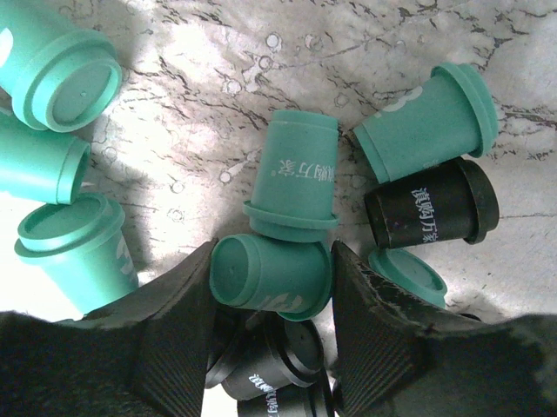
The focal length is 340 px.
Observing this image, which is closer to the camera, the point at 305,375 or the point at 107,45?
the point at 107,45

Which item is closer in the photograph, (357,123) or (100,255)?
(100,255)

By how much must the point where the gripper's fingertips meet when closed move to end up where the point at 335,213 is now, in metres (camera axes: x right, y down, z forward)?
(0.030, -0.017, 0.005)

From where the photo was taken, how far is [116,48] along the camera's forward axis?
122 millimetres

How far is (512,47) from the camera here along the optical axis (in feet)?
0.45

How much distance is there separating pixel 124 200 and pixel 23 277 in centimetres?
6.0

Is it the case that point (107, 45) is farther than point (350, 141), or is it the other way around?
point (350, 141)

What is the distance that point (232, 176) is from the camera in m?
0.14

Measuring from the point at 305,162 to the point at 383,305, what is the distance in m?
0.06

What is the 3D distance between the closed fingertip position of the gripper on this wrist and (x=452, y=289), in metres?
0.10

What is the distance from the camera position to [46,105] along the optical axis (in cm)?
9.7

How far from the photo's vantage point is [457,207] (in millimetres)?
125

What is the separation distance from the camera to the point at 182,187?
143 mm

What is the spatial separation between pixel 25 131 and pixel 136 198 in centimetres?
4.5

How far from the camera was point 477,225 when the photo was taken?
0.409ft

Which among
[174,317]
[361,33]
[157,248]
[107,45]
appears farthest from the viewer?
[157,248]

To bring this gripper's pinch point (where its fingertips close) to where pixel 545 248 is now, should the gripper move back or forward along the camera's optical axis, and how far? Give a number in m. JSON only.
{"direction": "forward", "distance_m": 0.024}

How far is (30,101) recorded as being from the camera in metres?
0.10

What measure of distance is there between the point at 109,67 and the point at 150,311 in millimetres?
81

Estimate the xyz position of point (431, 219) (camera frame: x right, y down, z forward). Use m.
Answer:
(0.056, 0.003, 0.127)

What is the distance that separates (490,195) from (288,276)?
0.255 feet

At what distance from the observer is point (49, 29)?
95 mm

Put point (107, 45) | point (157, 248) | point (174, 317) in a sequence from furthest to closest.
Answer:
point (157, 248)
point (107, 45)
point (174, 317)

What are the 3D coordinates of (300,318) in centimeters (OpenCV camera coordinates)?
(0.8, 4.1, 13.0)

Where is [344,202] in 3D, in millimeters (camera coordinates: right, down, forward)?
(28, -3, 153)

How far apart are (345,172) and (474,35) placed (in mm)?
73

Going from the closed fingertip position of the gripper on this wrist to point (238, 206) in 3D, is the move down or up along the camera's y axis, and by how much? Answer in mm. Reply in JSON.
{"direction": "up", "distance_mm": 20}
